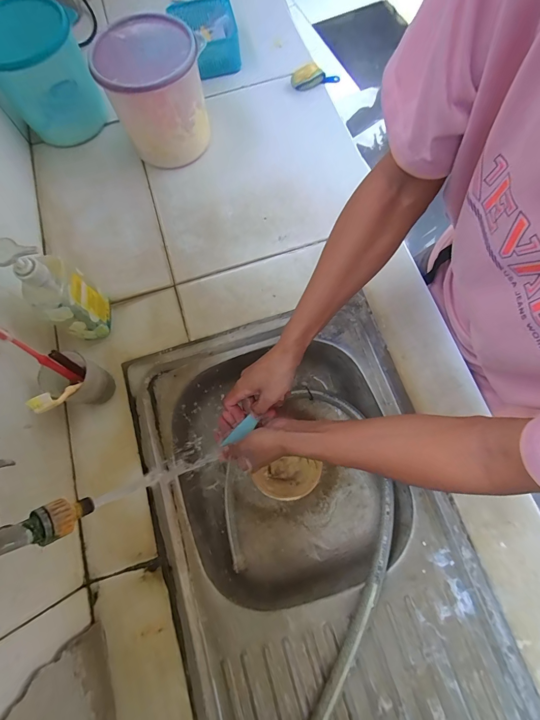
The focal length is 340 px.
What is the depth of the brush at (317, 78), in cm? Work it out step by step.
Edges: (292, 87), (338, 76)
True span across the line of sight ≈ 9.7 cm
Apparent span = √((338 - 292)² + (87 - 76)²) = 47 px
Depth = focal length · true span / apparent span = 340 · 9.7 / 47 = 70.2 cm
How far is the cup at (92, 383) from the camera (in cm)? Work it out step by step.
Edges: (39, 369), (116, 388)
True span across the line of sight ≈ 11.3 cm
Apparent span = √((116 - 39)² + (388 - 369)²) = 79 px
Depth = focal length · true span / apparent span = 340 · 11.3 / 79 = 48.6 cm
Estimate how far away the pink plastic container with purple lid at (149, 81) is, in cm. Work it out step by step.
Edges: (154, 12), (155, 167)
True span across the line of sight ≈ 27.0 cm
Apparent span = √((155 - 154)² + (167 - 12)²) = 155 px
Depth = focal length · true span / apparent span = 340 · 27.0 / 155 = 59.2 cm
